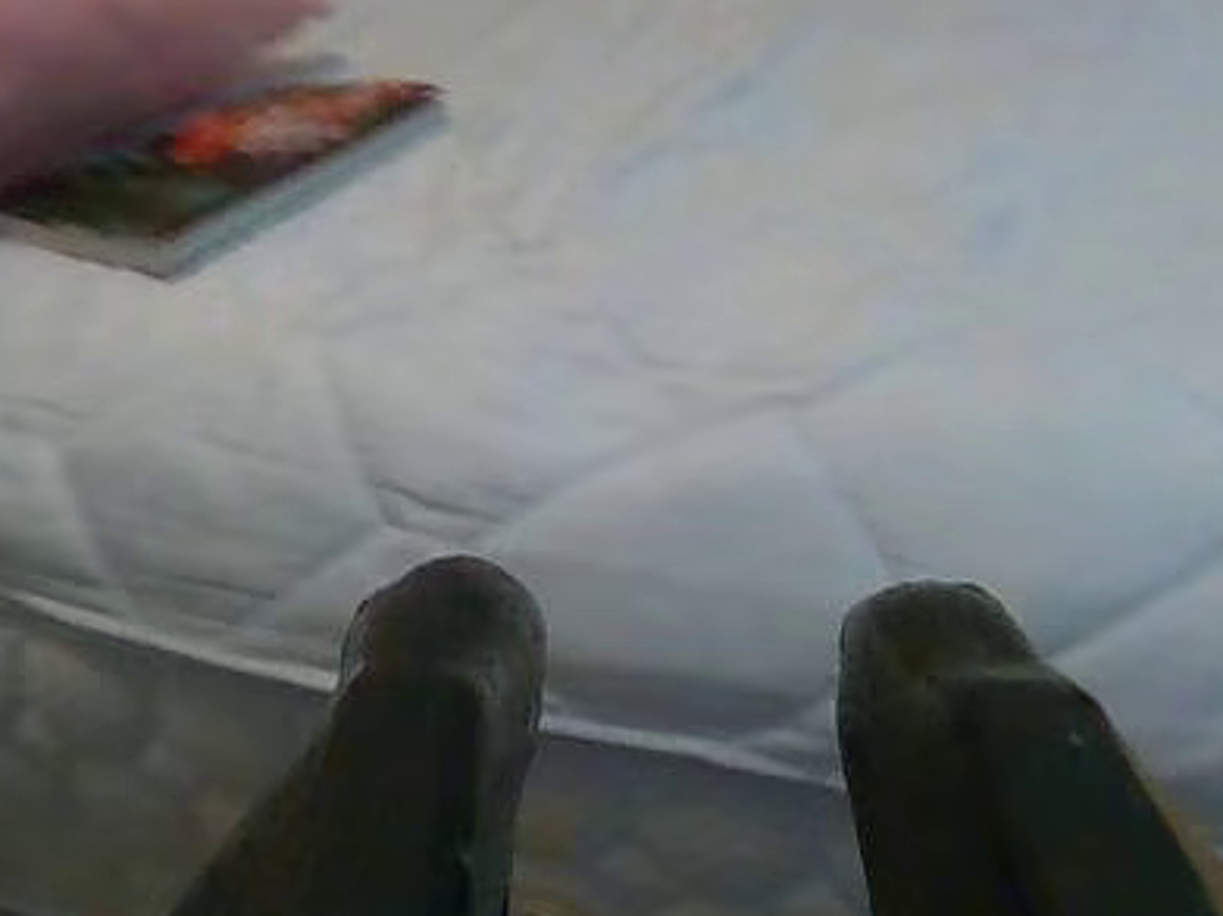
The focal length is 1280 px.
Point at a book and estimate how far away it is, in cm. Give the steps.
Location: (189, 189)
Opposite edges: (56, 249), (429, 87)
Apparent size = sqrt((429 - 56)^2 + (249 - 87)^2) = 407 px
True size: about 21.9 cm
Depth = focal length * true size / apparent size = 1280 * 21.9 / 407 = 68.9 cm
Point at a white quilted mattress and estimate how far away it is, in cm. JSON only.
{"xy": [842, 245], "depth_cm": 51.3}
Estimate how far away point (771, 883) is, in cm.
46.2
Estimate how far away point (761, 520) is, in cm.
42.5
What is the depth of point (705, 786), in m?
0.450
